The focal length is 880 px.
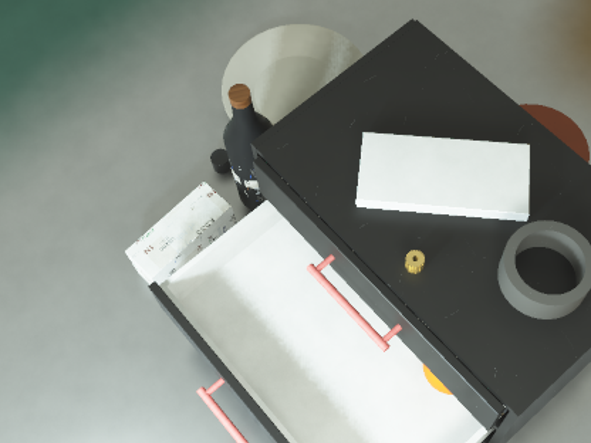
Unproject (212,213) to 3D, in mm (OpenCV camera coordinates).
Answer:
(-127, -12, 1343)

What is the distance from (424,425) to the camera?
116.9 cm

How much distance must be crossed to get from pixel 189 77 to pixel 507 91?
21.81 inches

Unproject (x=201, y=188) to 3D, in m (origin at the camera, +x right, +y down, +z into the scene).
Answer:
(-0.146, -0.052, 1.362)

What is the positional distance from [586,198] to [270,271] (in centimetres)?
44.8

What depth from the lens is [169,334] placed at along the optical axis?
136.6 centimetres

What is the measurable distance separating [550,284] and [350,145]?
11.53 inches

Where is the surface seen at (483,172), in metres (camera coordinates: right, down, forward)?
(0.225, -0.059, 1.059)

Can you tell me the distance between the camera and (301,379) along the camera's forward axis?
1.203 metres

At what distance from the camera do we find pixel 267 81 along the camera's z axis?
1538mm

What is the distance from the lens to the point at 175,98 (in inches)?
60.68

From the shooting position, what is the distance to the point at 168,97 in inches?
60.77

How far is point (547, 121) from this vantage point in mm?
1461

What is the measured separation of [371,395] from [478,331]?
0.239m

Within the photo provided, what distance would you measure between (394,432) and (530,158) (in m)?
0.395

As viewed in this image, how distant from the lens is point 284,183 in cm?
110.8

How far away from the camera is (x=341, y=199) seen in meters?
1.080
